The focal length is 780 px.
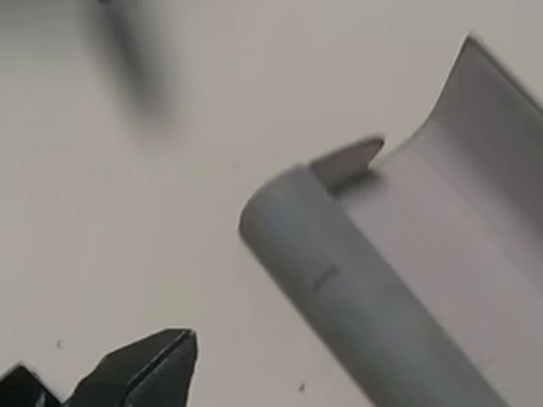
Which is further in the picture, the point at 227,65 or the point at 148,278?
the point at 227,65

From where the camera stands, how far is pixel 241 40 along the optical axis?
11.85 inches

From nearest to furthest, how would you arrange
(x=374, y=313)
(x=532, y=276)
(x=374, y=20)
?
(x=374, y=313) < (x=532, y=276) < (x=374, y=20)

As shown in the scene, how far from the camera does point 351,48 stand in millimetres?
312

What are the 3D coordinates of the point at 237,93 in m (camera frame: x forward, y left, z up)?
(0.286, 0.012, 0.039)

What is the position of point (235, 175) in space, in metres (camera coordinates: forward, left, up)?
(0.265, 0.012, 0.009)

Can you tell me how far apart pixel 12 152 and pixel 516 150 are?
6.30 inches

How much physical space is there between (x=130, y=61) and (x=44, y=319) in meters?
0.10

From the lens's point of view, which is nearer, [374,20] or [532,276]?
[532,276]

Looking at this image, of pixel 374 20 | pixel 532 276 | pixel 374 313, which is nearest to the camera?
pixel 374 313

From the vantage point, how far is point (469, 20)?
0.34 metres

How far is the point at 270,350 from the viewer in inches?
9.13

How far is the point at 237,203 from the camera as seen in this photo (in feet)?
0.85

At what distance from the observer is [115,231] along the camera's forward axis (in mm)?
243

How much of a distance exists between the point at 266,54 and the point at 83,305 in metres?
0.12

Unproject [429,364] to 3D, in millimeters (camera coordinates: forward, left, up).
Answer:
(213, -44, -45)

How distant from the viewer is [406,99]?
303mm

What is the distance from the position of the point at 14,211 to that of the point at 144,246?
4.0 cm

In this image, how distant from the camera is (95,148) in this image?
26.0 cm

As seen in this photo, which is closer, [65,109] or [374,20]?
[65,109]

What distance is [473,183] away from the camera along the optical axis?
27.4 centimetres
